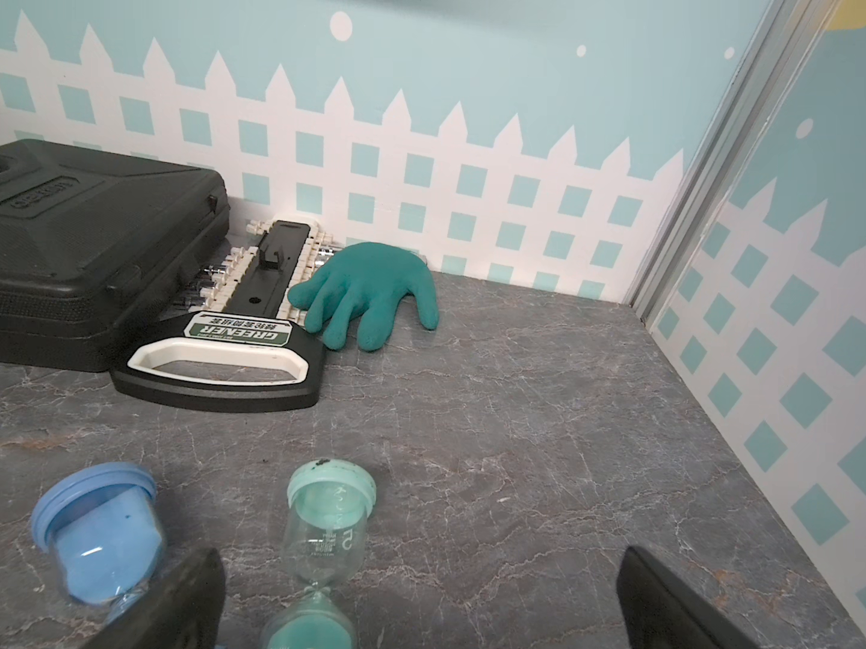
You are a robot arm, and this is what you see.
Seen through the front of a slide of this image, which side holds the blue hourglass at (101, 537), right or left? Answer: Left
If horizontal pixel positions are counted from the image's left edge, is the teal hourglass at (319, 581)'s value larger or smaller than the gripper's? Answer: Smaller
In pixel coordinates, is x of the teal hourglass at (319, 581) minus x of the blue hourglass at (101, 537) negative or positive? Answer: Positive
